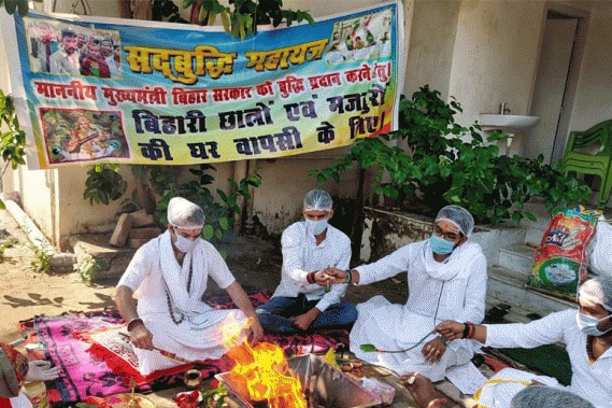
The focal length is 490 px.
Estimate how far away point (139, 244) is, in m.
6.102
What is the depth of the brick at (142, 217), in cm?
625.0
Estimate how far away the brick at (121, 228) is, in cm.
609.8
